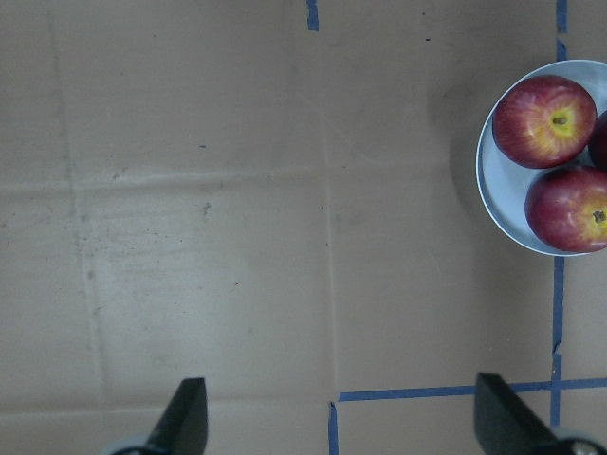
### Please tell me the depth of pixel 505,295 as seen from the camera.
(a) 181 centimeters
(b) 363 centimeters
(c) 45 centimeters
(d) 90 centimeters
(c) 45 centimeters

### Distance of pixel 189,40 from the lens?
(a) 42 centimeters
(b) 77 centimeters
(a) 42 centimeters

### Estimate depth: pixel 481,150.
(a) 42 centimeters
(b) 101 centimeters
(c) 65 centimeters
(a) 42 centimeters

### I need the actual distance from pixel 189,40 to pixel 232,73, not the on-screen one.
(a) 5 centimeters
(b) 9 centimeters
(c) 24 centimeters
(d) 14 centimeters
(a) 5 centimeters

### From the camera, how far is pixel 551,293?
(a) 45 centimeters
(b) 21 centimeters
(a) 45 centimeters

